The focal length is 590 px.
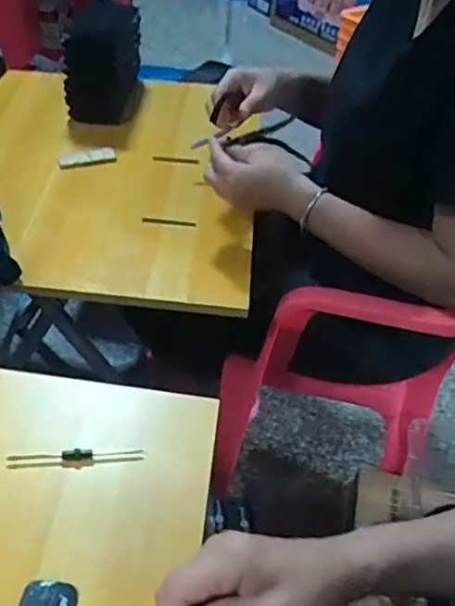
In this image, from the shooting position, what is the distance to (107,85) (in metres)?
0.97

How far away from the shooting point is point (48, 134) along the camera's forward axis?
0.99 m

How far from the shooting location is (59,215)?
0.82 metres

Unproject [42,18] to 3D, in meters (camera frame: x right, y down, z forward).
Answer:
(-0.497, -0.743, 1.630)

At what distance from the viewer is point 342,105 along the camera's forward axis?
88.3 cm

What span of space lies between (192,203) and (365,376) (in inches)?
14.09

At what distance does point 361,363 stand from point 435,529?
47.0cm

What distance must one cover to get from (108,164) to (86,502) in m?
0.58

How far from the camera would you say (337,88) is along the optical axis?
0.85 m

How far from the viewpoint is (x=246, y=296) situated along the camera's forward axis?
72.5cm

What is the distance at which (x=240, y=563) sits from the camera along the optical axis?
13.04 inches

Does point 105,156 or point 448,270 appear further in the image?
point 105,156

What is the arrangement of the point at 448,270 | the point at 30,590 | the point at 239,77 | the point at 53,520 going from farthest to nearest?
1. the point at 239,77
2. the point at 448,270
3. the point at 53,520
4. the point at 30,590

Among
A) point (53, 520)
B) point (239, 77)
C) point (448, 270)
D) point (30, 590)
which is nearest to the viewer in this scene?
point (30, 590)

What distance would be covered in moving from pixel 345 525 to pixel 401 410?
1.083 ft

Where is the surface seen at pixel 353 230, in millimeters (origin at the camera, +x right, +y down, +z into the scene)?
(140, -78, 722)

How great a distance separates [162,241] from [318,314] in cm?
21.9

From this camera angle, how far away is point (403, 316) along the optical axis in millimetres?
751

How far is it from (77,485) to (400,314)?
45.0 cm

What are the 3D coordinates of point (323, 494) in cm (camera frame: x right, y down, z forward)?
(18.7, 37.7, 116.0)

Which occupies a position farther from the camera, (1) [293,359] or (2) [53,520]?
(1) [293,359]

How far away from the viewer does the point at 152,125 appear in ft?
3.51
